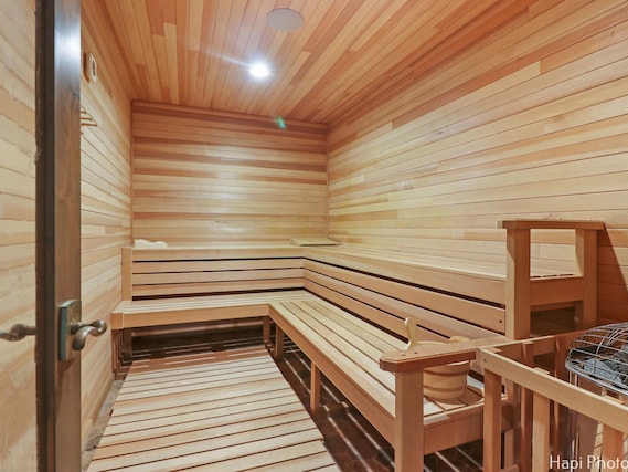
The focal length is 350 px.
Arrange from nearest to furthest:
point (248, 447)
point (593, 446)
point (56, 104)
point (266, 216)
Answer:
point (56, 104)
point (593, 446)
point (248, 447)
point (266, 216)

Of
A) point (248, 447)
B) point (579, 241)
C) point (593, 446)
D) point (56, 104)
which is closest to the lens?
point (56, 104)

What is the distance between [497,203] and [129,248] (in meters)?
3.16

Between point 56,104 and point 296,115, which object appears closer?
point 56,104

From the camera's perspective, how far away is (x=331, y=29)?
2513 millimetres

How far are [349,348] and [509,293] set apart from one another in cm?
95

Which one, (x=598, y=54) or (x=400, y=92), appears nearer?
(x=598, y=54)

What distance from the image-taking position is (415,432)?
4.01 ft

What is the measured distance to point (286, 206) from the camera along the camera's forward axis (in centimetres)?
463

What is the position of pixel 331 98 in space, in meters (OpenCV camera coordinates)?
(0.20, -1.49, 3.83)

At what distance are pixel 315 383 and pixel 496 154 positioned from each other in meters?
1.90

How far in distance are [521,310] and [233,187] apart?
11.8ft

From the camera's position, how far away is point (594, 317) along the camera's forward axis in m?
1.60

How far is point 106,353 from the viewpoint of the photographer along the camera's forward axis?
107 inches

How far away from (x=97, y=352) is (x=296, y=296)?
1.78m

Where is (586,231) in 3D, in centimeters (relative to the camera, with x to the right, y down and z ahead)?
(128, -2, 160)

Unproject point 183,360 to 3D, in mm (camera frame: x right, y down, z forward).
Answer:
(-1218, 1172, 3354)

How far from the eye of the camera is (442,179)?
266cm

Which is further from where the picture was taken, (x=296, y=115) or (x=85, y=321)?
(x=296, y=115)

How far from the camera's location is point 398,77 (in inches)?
124

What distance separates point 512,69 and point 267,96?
2.48m

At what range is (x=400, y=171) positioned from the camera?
318cm

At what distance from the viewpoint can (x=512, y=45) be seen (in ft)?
6.88
